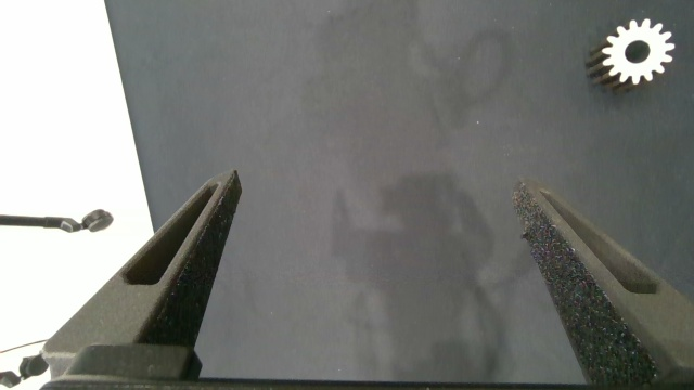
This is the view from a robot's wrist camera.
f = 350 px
the spot at (402, 365) depth (from camera) = 31.3cm
farther object (the spot at (603, 96) | the spot at (238, 248)) = the spot at (238, 248)
nearer the camera, the spot at (282, 349) or the spot at (660, 194) = the spot at (660, 194)
the spot at (283, 21) z-depth = 30.9cm
the spot at (259, 35) depth (from camera) = 31.4cm
distance between the spot at (259, 35) and the spot at (283, 21) = 2.5cm
